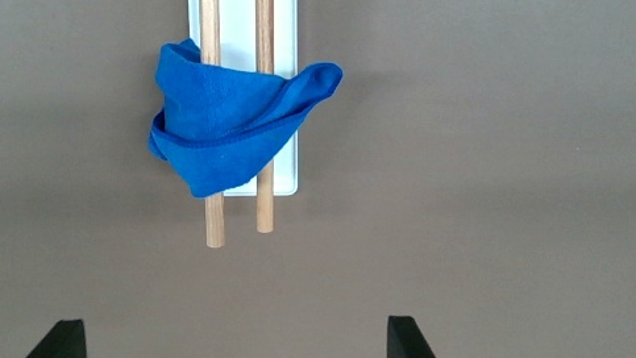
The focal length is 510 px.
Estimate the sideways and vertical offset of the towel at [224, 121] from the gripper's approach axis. Move the gripper 0.026 metres to the left and 0.052 metres up.
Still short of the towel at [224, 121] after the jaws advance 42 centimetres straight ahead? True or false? False
